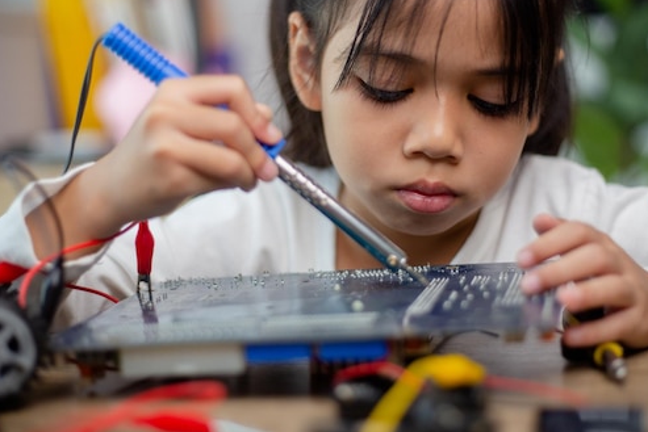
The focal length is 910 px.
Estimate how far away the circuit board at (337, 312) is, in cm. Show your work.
Edges: (52, 338), (562, 309)
Actual span ≈ 28.3 cm
Span in pixels = sqrt((562 - 52)^2 + (338 - 309)^2) = 511 px
Depth = focal length * actual span / span in pixels = 910 * 28.3 / 511 = 50.4 cm
